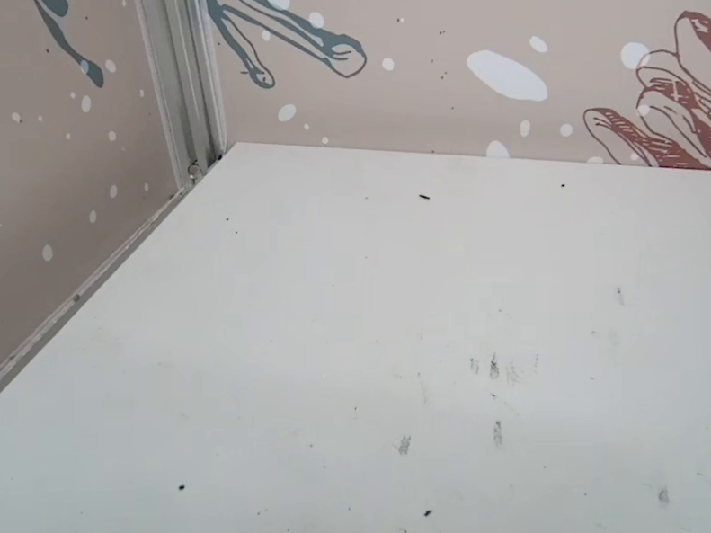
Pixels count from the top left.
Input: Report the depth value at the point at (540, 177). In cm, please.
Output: 43.9 cm
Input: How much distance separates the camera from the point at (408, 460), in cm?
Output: 25.7 cm
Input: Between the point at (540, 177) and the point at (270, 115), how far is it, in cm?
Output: 24.3 cm
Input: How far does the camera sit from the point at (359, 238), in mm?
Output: 392 mm
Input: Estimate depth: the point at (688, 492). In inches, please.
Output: 9.5 in
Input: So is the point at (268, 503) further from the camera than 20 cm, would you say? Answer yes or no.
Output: Yes
